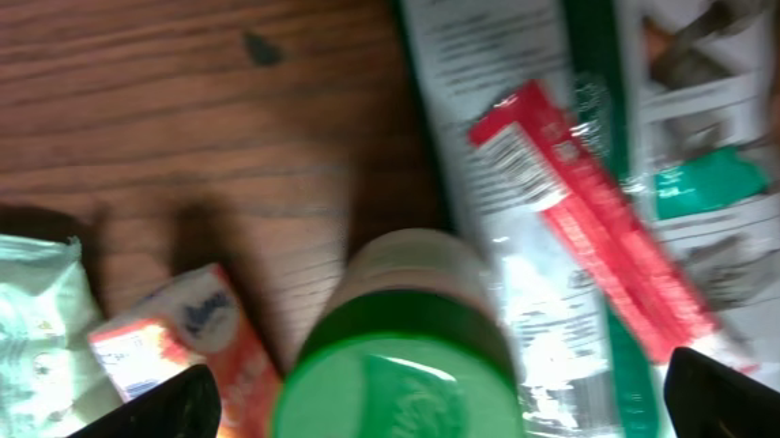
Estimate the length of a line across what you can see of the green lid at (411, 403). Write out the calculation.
True size ≈ 5.4 cm
Edge pixels: (278, 403), (517, 403)
Size in the image = 517 − 278 = 239 px
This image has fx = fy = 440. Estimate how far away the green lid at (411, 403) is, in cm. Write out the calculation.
Depth = focal length × true size ÷ size in the image = 440 × 5.4 ÷ 239 = 9.9 cm
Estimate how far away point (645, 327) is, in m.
0.172
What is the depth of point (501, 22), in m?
0.150
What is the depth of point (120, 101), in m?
0.165
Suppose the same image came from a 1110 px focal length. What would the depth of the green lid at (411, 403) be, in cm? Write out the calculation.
Depth = focal length × true size ÷ size in the image = 1110 × 5.4 ÷ 239 = 25.1 cm
